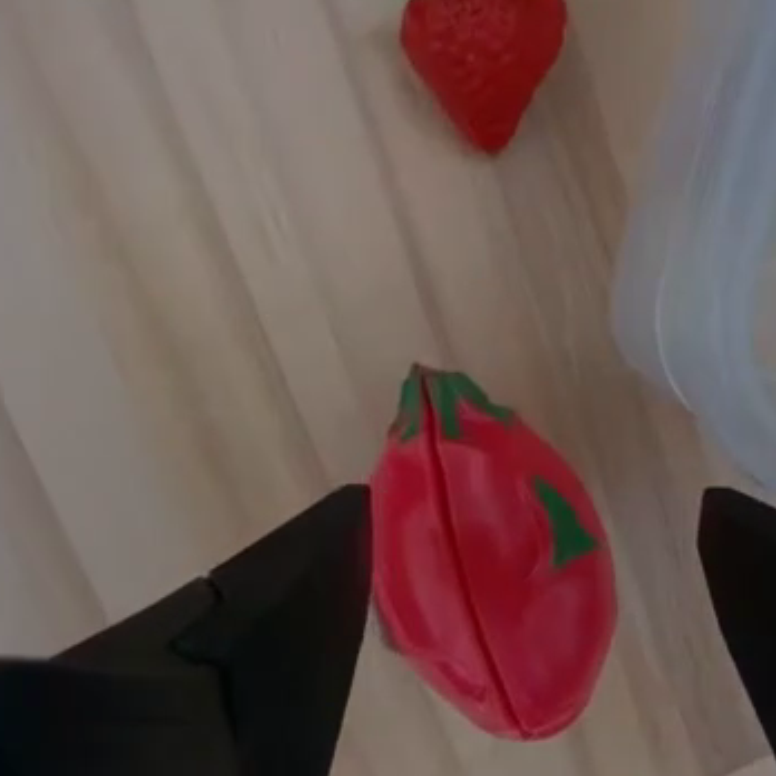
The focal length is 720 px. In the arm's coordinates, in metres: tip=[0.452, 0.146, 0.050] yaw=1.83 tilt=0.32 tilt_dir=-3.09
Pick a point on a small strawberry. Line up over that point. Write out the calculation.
Small strawberry: at (485, 50)
Going straight down, the gripper lands at: (535, 520)
Offset right in the picture ≈ -0.005 m
Offset up in the picture ≈ 0.083 m
Picture right, in the arm's axes = (cos(yaw), sin(yaw)) = (cos(1.83), sin(1.83)) = (-0.256, 0.967)
Picture up, in the arm's axes = (-sin(yaw), cos(yaw)) = (-0.967, -0.256)
Move = offset right * picture right + offset up * picture up = -0.005 * (-0.256, 0.967) + 0.083 * (-0.967, -0.256) = (-0.079, -0.026) m
Goal = tip + move = (0.452, 0.146) + (-0.079, -0.026) = (0.373, 0.120) m
Length of the move = sqrt((-0.079)^2 + (-0.026)^2) = 0.083 m
Lined up before moving (within 0.02 m)? 0.083 >= 0.02, so no
